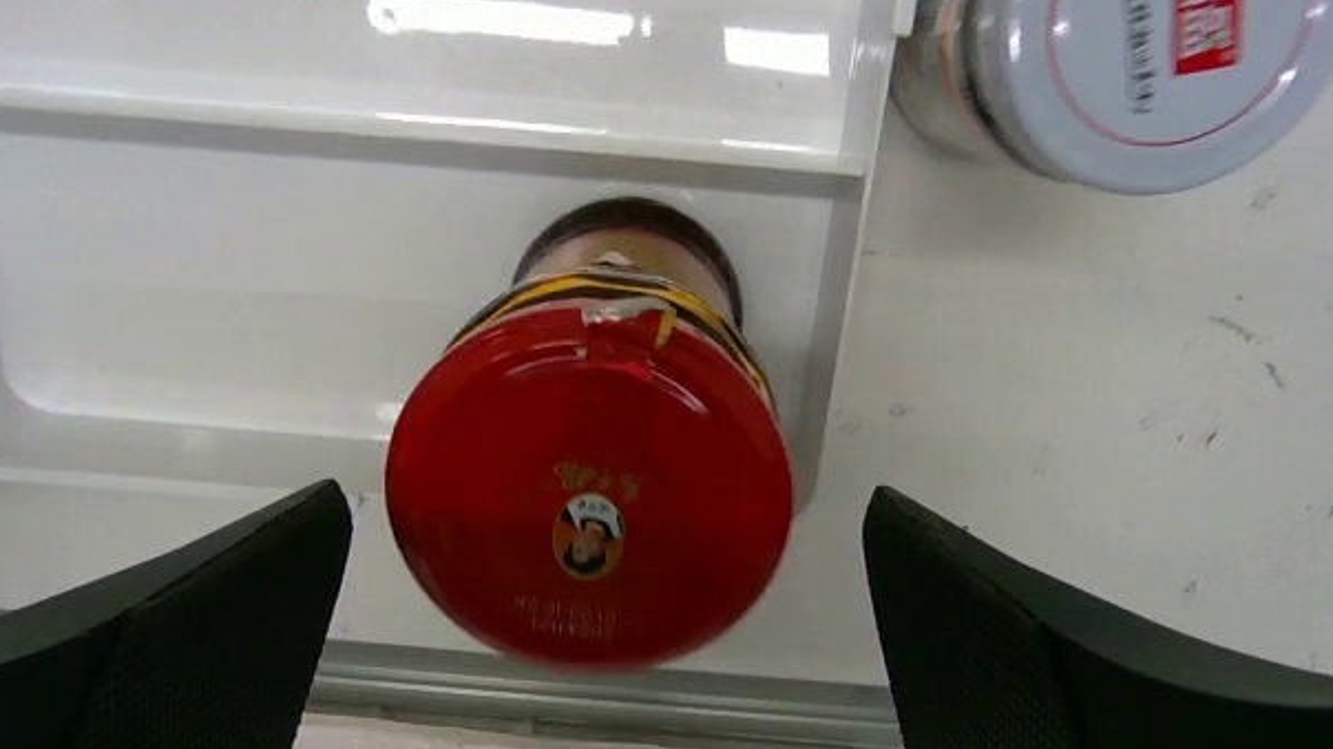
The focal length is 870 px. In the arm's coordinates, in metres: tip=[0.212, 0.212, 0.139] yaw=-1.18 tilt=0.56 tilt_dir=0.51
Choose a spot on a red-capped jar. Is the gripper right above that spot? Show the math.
Red-capped jar: at (589, 480)
Spot straight below the gripper: (604, 507)
Gap right in the image ≈ -0.001 m
Gap up in the image ≈ 0.011 m
Image right, in the arm's axes = (cos(yaw), sin(yaw)) = (cos(-1.18), sin(-1.18)) = (0.381, -0.925)
Image up, in the arm's axes = (-sin(yaw), cos(yaw)) = (0.925, 0.381)
Move = gap right * image right + gap up * image up = -0.001 * (0.381, -0.925) + 0.011 * (0.925, 0.381) = (0.010, 0.005) m
New position = tip + move = (0.212, 0.212) + (0.010, 0.005) = (0.222, 0.217) m
Length of the move = sqrt(0.010^2 + 0.005^2) = 0.011 m
Lined up (within 0.02 m)? 0.011 < 0.02, so yes
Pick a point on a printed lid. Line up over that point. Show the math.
Printed lid: at (1163, 27)
Spot straight below the gripper: (604, 507)
Gap right in the image ≈ 0.093 m
Gap up in the image ≈ 0.079 m
Image right, in the arm's axes = (cos(yaw), sin(yaw)) = (cos(-1.18), sin(-1.18)) = (0.381, -0.925)
Image up, in the arm's axes = (-sin(yaw), cos(yaw)) = (0.925, 0.381)
Move = gap right * image right + gap up * image up = 0.093 * (0.381, -0.925) + 0.079 * (0.925, 0.381) = (0.109, -0.056) m
New position = tip + move = (0.212, 0.212) + (0.109, -0.056) = (0.321, 0.156) m
Length of the move = sqrt(0.109^2 + (-0.056)^2) = 0.123 m
Lined up before moving (within 0.02 m)? 0.123 >= 0.02, so no
